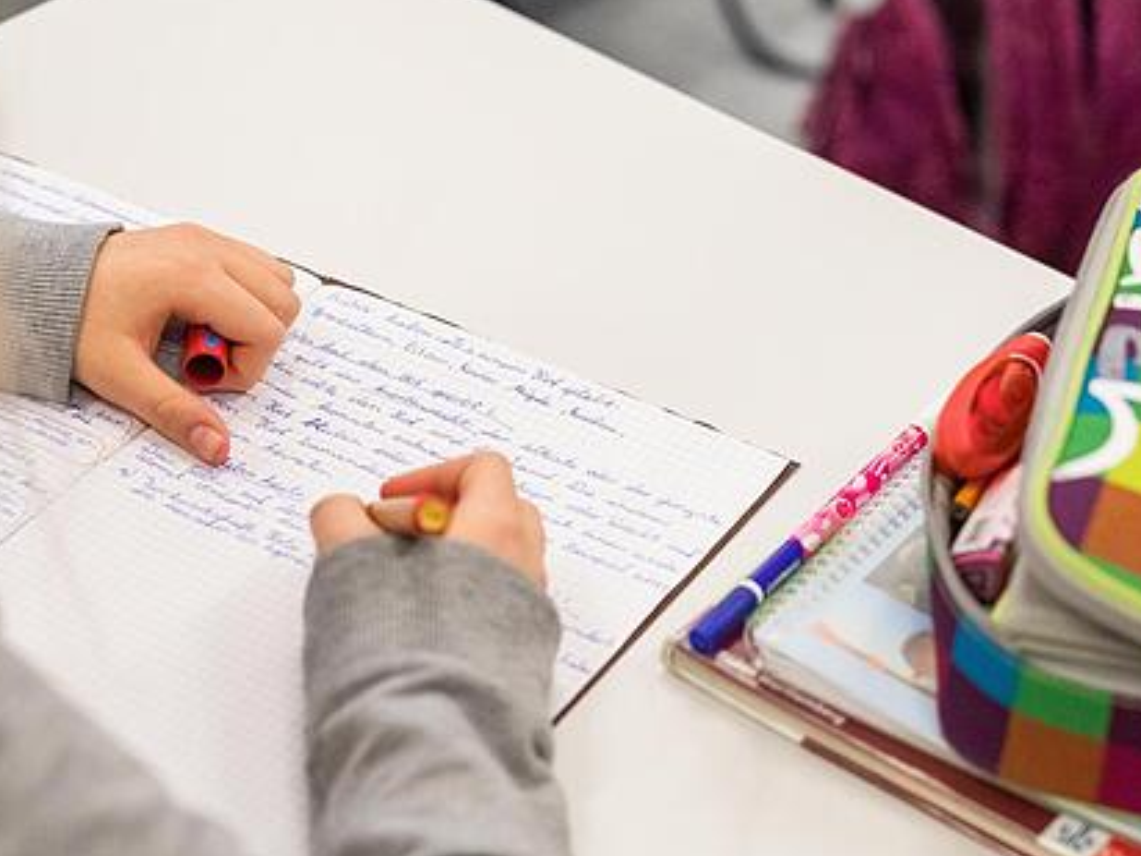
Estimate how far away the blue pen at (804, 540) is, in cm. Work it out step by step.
Opposite edges: (692, 652), (921, 424)
Real size parallel to the image plane ≈ 12.5 cm
Apparent size = √((921 − 692)² + (652 − 424)²) = 323 px
Focal length ≈ 2480 px
Distance from the camera = focal length × real size ÷ apparent size = 2480 × 12.5 ÷ 323 = 96.0 cm
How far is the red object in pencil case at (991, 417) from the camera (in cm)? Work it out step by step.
Opposite edges: (1012, 336), (968, 483)
Real size parallel to the image plane ≈ 5.7 cm
Apparent size = √((1012 − 968)² + (483 − 336)²) = 153 px
Distance from the camera = focal length × real size ÷ apparent size = 2480 × 5.7 ÷ 153 = 92.4 cm
